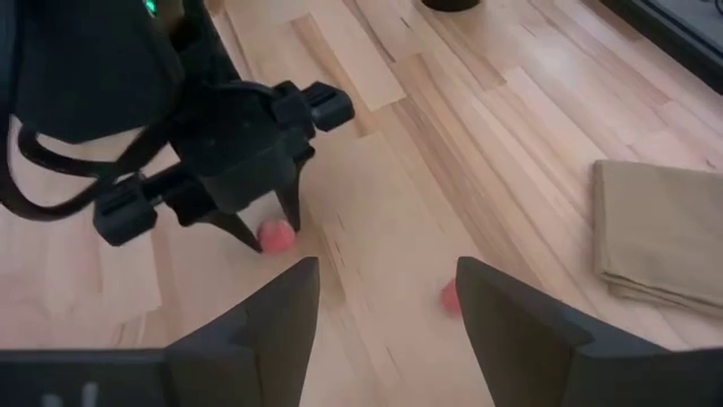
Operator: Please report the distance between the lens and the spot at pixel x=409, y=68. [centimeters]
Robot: ~38.6 centimeters
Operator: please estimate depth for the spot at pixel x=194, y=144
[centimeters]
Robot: ~20.4 centimeters
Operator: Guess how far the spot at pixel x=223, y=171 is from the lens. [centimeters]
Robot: ~19.0 centimeters
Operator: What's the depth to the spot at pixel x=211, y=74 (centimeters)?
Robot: ~20.7 centimeters
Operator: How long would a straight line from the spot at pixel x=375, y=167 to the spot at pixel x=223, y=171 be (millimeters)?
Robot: ~168 millimeters
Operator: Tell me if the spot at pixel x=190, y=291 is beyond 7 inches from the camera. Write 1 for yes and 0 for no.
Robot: 1
